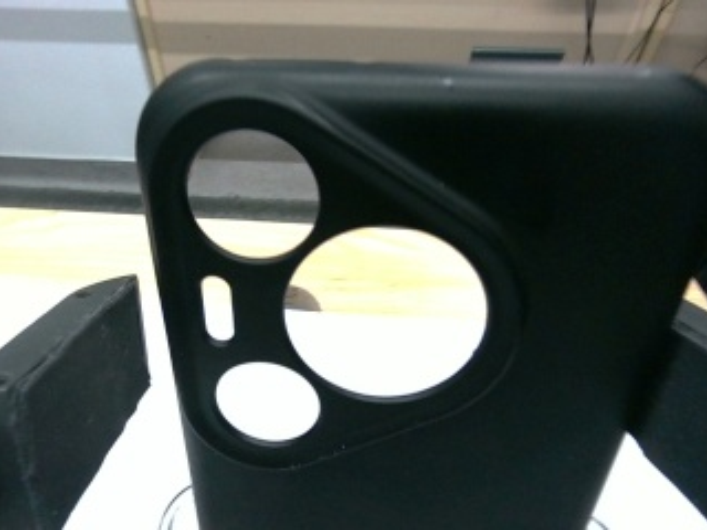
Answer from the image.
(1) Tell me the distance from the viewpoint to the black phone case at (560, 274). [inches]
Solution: 2.6in
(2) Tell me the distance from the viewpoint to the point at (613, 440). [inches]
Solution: 3.1in
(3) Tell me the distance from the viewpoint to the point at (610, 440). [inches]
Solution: 3.1in
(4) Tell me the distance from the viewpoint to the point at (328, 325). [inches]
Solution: 9.5in
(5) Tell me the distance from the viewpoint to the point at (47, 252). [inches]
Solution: 11.7in
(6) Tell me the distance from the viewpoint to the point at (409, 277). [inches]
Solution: 10.8in
